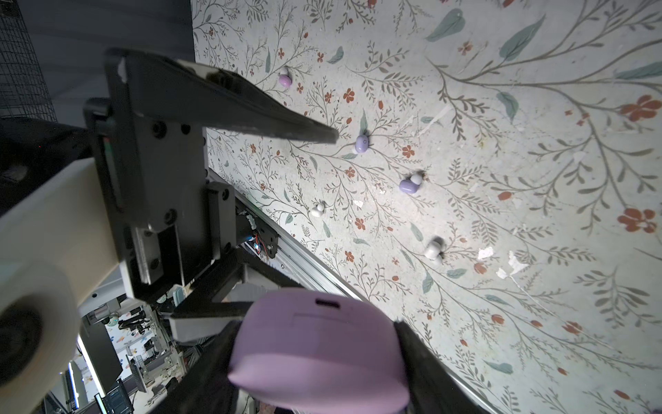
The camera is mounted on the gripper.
Determine the distance from the pink charging case @ (319, 344) to the lavender bud @ (362, 143).
approximately 10.2 in
Depth reading at the pink charging case @ (319, 344)?
approximately 2.7 in
depth of the white bud @ (319, 208)
approximately 15.5 in
In terms of distance from the camera, does the pink bud @ (285, 79) exceed the lavender bud @ (362, 143)?
yes
Give the depth of point (549, 194) relative to the camera.
approximately 7.9 in
